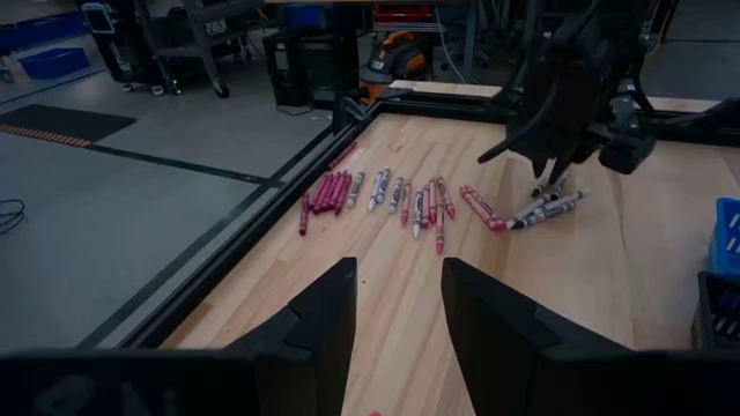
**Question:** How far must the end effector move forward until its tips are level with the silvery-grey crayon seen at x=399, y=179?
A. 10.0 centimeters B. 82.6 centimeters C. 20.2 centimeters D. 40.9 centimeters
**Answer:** D

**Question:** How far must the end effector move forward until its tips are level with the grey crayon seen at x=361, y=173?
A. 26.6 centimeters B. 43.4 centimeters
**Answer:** B

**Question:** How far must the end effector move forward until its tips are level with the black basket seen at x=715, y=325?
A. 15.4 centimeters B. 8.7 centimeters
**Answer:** A

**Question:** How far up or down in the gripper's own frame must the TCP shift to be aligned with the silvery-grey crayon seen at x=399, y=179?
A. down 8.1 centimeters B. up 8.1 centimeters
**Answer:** A

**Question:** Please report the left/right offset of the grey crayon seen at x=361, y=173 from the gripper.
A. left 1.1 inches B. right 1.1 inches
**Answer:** A

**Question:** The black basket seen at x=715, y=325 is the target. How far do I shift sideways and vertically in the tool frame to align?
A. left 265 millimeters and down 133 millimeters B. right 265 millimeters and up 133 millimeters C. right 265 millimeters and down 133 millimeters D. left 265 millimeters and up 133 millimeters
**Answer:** C

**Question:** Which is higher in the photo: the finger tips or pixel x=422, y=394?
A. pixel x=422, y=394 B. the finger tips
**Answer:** B

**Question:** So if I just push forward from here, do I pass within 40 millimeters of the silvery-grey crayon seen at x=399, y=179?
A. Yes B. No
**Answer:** B

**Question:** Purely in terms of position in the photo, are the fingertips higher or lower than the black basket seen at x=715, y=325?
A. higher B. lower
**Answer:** A

